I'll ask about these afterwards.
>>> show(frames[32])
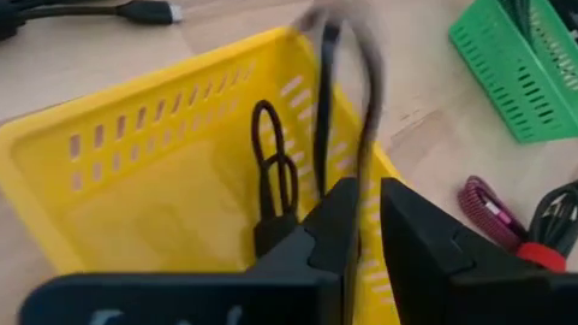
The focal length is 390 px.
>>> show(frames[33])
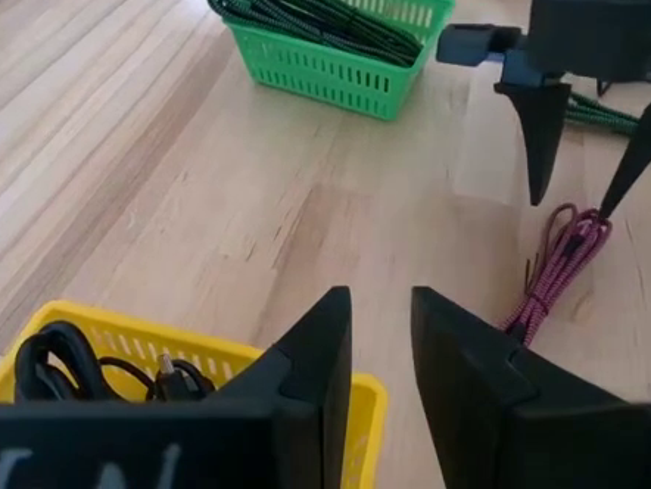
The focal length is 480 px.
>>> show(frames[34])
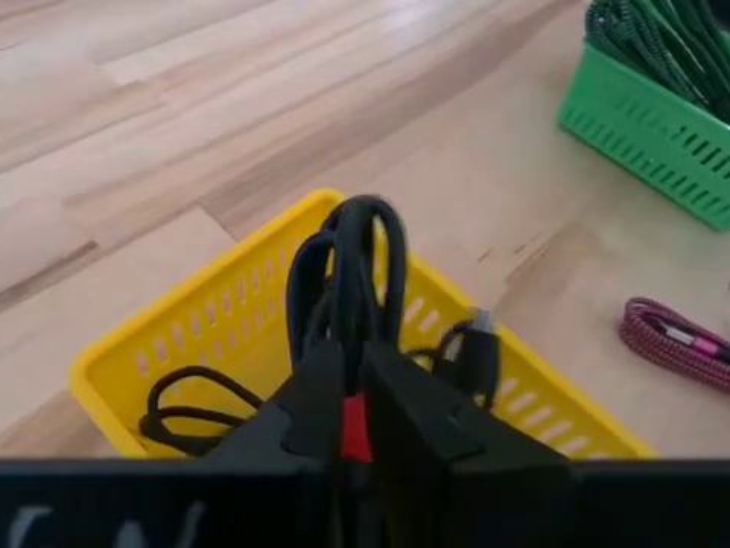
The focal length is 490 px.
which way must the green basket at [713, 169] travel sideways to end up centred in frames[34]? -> Left.
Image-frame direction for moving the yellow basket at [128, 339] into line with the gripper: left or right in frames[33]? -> Right.
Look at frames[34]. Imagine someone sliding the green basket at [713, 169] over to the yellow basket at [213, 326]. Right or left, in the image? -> Left.
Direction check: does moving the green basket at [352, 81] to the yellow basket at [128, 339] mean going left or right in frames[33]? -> Left.
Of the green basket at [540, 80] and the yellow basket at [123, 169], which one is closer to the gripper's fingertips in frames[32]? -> The yellow basket.
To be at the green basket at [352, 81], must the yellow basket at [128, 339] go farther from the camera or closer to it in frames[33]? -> Farther.
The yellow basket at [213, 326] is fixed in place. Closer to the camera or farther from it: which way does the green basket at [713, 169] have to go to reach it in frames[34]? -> Closer.
